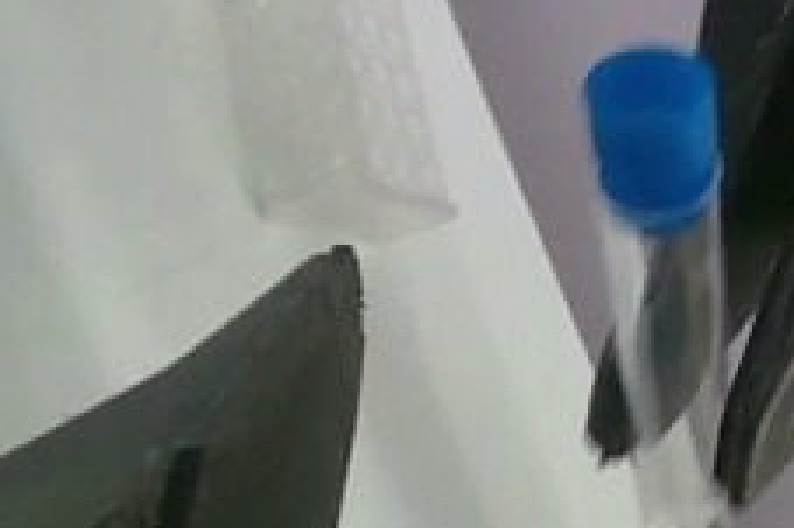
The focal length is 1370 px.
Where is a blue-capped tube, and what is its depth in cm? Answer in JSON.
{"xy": [652, 103], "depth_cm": 13.2}
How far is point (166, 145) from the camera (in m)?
0.433
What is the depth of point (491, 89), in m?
0.778
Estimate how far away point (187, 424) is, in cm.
9.5
